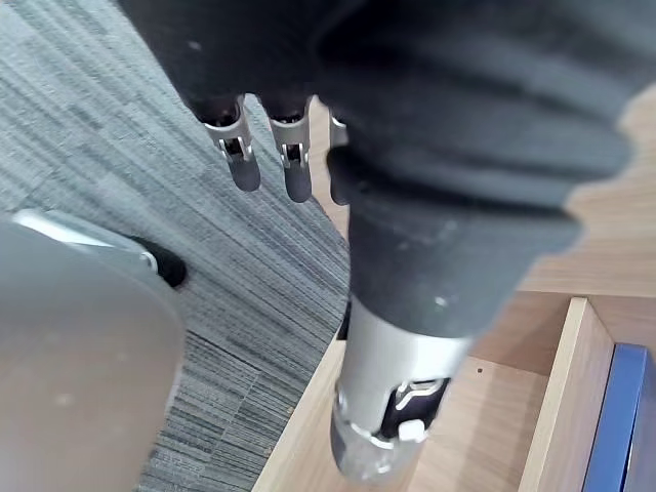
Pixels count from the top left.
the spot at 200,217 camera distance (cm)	57.5
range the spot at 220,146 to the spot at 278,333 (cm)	55.1
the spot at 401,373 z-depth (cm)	8.0
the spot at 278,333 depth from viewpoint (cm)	65.7
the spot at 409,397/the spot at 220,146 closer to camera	spot at 409,397
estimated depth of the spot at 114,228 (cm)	49.8
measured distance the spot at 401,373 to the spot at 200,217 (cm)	57.2
